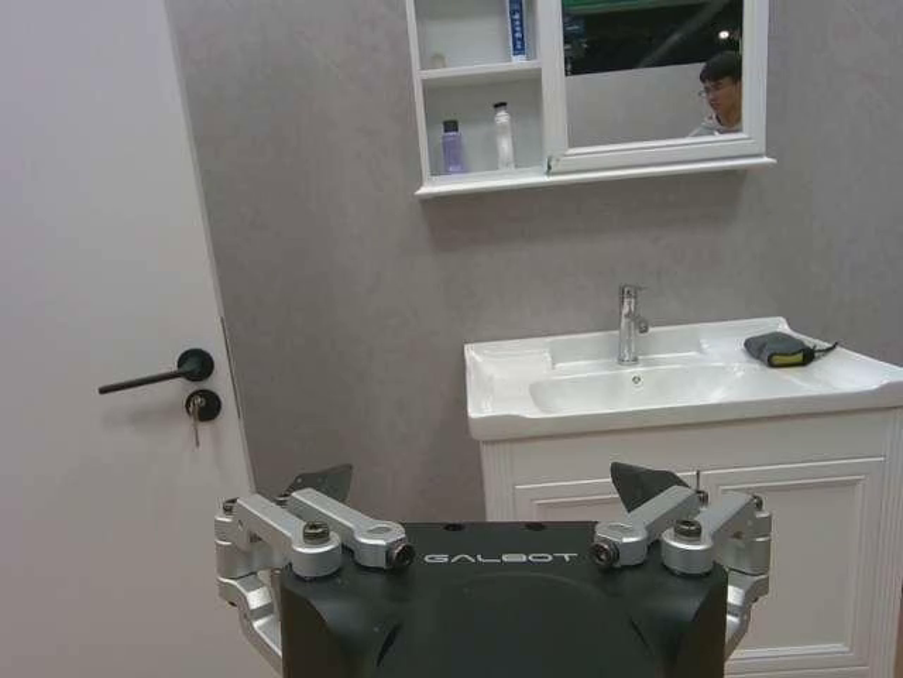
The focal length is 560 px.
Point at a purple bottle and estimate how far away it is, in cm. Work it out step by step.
Position in the image: (453, 144)
Edge pixels: (450, 120), (454, 172)
Apparent size = √((454 − 450)² + (172 − 120)²) = 52 px
Real size ≈ 11.6 cm
Depth = focal length × real size ÷ apparent size = 560 × 11.6 ÷ 52 = 124.9 cm
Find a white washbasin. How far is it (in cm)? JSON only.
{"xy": [546, 384], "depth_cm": 129.9}
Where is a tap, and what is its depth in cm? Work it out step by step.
Position in the image: (635, 325)
Edge pixels: (632, 364), (634, 286)
Apparent size = √((634 − 632)² + (364 − 286)²) = 78 px
Real size ≈ 18.9 cm
Depth = focal length × real size ÷ apparent size = 560 × 18.9 ÷ 78 = 135.7 cm
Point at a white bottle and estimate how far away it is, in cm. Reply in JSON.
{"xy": [502, 119], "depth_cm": 124.4}
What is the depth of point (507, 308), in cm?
140.3
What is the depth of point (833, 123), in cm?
131.1
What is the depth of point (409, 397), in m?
1.453
